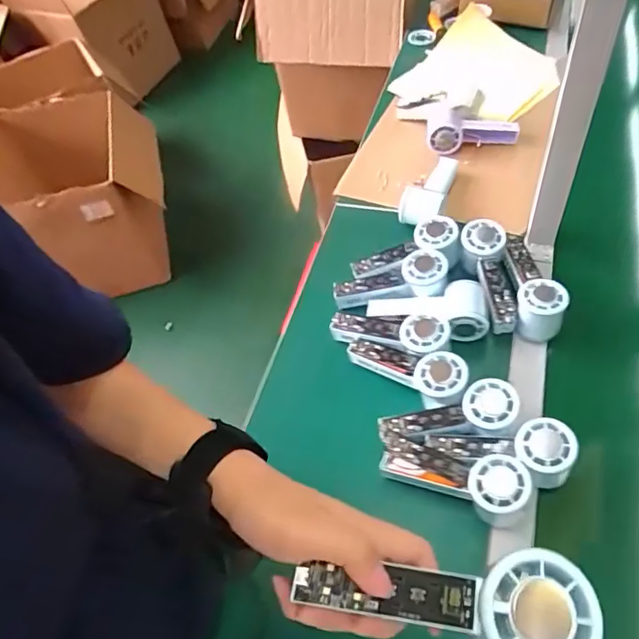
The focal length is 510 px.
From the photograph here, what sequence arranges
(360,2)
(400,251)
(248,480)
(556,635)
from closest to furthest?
(556,635)
(248,480)
(400,251)
(360,2)

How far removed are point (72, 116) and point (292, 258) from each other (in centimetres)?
82.0

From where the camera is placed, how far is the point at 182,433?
1.119 feet

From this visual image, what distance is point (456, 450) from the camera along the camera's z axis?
52.1cm

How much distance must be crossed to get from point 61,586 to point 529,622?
0.251m

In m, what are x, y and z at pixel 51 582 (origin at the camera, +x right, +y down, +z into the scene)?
(-0.137, 0.138, 0.288)

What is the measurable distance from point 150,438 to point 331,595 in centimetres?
15.4

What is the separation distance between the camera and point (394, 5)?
104.8 cm

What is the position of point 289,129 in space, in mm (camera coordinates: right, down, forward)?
(-70, -522, 1447)

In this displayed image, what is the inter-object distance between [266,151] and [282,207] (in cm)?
20.1

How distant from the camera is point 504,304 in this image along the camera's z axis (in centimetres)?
60.9

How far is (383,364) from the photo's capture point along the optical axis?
23.40 inches

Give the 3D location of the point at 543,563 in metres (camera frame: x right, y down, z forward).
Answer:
(0.114, 0.124, 0.245)

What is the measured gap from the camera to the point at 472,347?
2.086 feet

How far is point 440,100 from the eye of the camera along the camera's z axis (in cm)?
85.8

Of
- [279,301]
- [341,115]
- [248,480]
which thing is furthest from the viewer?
[279,301]

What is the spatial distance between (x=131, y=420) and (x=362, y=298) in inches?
14.84

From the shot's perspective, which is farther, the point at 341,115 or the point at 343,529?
the point at 341,115

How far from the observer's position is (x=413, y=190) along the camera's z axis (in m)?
0.740

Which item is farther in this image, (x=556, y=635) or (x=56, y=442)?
(x=56, y=442)

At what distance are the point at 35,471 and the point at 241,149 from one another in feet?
5.944

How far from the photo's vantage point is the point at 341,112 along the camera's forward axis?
4.210ft
